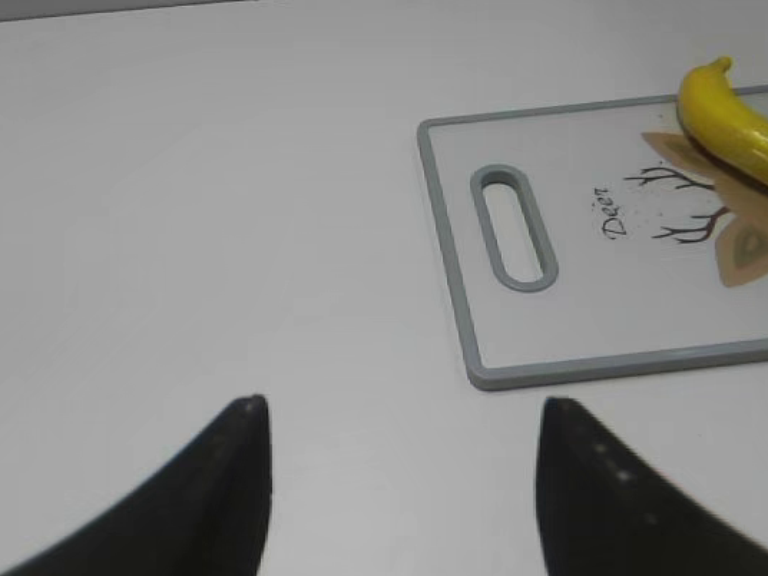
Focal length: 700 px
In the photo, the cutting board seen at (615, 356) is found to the right of the gripper.
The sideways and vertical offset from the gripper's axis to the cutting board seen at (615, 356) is 5 inches right and 4 inches down.
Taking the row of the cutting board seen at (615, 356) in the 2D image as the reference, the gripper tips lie below it.
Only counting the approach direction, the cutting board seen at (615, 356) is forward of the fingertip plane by 10 inches.
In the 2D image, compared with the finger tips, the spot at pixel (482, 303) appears higher.
